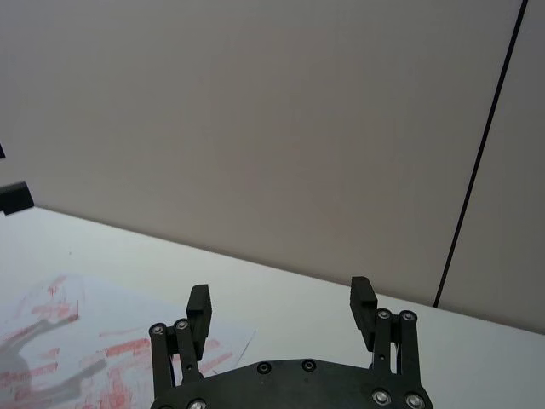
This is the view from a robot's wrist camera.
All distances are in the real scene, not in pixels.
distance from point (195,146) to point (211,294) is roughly one hundred ninety-four millimetres
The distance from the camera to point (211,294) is four hundred twenty-three millimetres.
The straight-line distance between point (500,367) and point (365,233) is one hundred eighty-six millimetres.
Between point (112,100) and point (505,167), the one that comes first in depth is point (505,167).
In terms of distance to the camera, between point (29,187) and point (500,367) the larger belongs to point (29,187).
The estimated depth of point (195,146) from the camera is four hundred forty-five millimetres.
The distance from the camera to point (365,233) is four hundred three millimetres.
